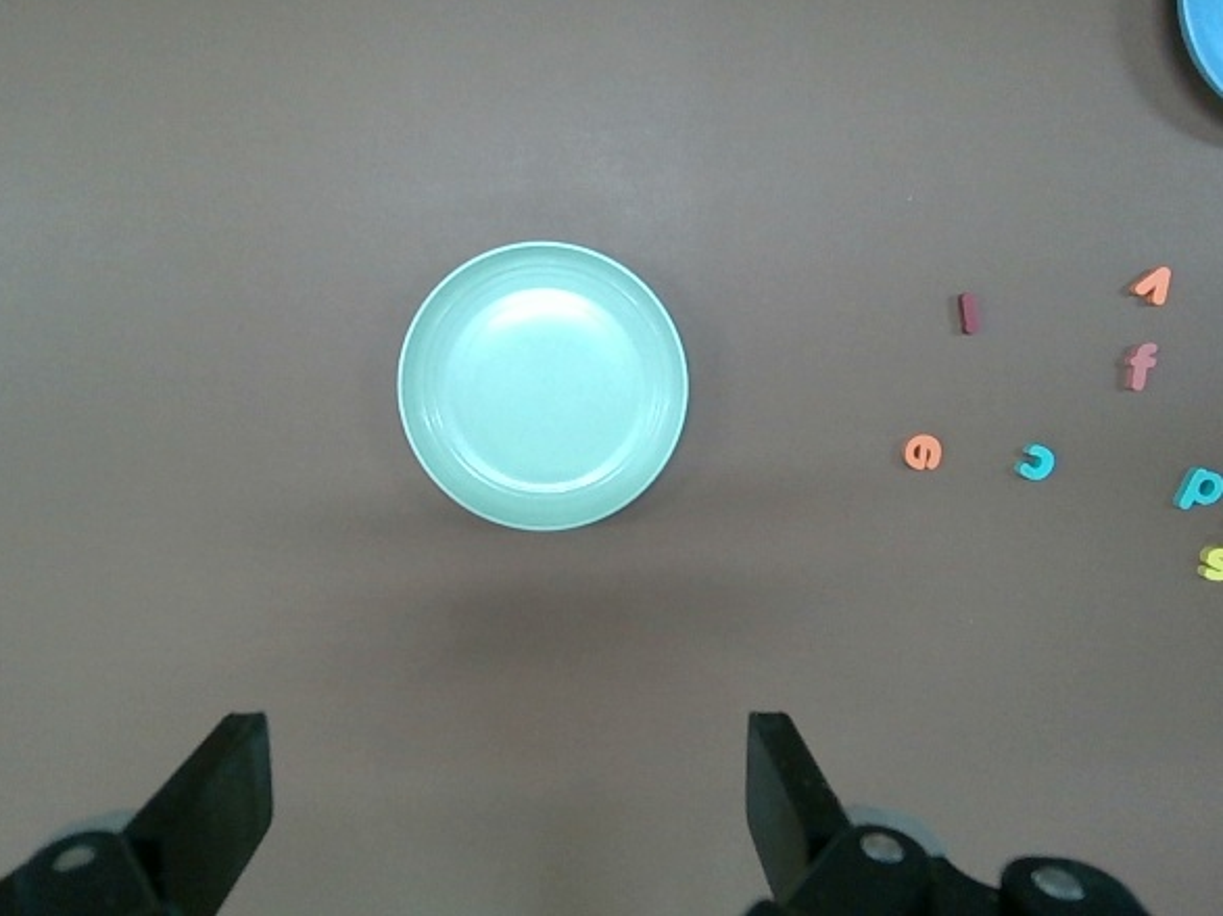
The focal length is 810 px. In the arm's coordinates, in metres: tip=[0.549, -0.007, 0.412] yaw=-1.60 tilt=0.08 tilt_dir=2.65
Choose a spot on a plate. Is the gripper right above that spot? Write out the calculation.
Plate: pixel (543, 382)
Spot straight below the gripper: (567, 420)
Error right in the image ~ -0.017 m
Error up in the image ~ 0.027 m
Image right, in the arm's axes = (cos(yaw), sin(yaw)) = (cos(-1.60), sin(-1.60)) = (-0.029, -1.000)
Image up, in the arm's axes = (-sin(yaw), cos(yaw)) = (1.000, -0.029)
Move = error right * image right + error up * image up = -0.017 * (-0.029, -1.000) + 0.027 * (1.000, -0.029) = (0.027, 0.016) m
Target = tip + move = (0.549, -0.007) + (0.027, 0.016) = (0.576, 0.009) m
Length of the move = sqrt(0.027**2 + 0.016**2) = 0.031 m
Lined up (within 0.02 m)? 0.031 >= 0.02, so no
